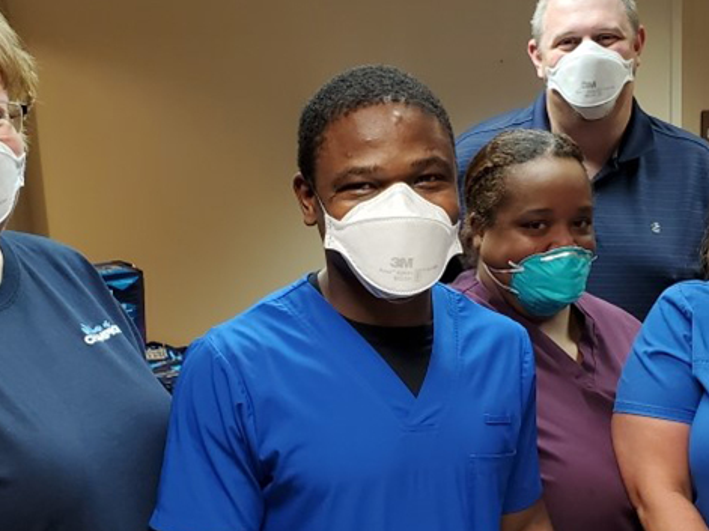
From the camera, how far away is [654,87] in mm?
3344

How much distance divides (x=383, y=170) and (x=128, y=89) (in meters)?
2.38

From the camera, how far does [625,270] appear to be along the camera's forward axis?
168 cm

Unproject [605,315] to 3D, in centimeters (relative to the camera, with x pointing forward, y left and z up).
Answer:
(142, -40, -8)

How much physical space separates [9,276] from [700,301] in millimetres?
929

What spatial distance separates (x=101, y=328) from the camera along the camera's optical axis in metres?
1.20

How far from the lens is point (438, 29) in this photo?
10.4 ft

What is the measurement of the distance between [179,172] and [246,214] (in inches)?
10.7

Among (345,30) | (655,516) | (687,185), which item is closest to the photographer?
(655,516)

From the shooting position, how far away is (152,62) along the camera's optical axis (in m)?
3.17

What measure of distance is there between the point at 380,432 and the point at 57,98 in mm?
2660

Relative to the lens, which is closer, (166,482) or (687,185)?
(166,482)

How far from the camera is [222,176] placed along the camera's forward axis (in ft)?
10.4

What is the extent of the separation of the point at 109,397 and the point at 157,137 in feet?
7.31

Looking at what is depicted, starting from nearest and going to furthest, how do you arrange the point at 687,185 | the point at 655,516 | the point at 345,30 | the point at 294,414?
the point at 294,414, the point at 655,516, the point at 687,185, the point at 345,30

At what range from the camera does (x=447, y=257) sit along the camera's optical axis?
107cm

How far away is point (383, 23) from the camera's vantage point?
3.10 metres

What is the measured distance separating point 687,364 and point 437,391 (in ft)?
1.34

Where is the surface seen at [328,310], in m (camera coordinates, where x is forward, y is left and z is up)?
(1.10, 0.03, -0.05)

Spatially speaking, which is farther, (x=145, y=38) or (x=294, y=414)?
(x=145, y=38)

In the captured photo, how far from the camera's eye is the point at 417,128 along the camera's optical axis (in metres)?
1.04

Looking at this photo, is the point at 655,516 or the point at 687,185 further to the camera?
the point at 687,185

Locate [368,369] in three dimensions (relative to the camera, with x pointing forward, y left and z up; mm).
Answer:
(1056, -16, -120)
